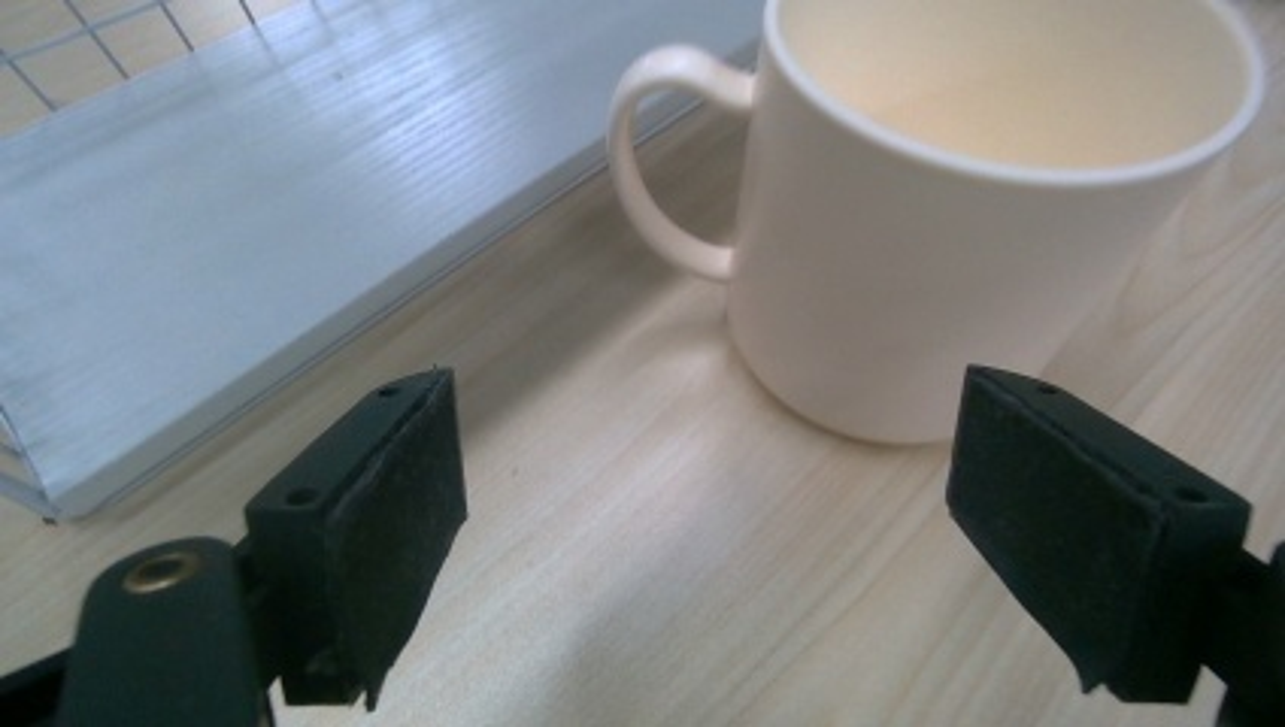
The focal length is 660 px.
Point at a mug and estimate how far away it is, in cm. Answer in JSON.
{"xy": [989, 134], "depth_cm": 16.6}
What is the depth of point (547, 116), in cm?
22.5
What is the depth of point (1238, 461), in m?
0.17
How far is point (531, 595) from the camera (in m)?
0.15
